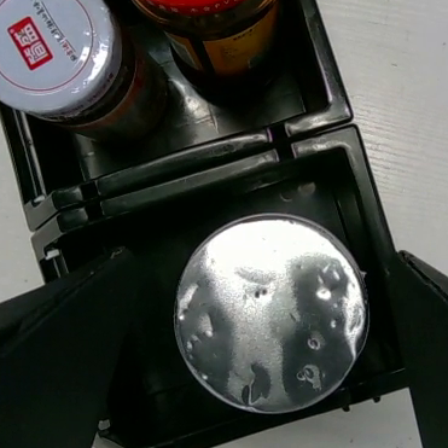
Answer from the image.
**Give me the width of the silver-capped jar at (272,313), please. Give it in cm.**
About 5.5cm.

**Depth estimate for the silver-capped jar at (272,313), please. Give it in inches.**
About 5.3in.

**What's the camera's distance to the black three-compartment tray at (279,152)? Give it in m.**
About 0.211m.

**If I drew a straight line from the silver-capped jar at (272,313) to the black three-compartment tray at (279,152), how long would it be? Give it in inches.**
About 3.7in.

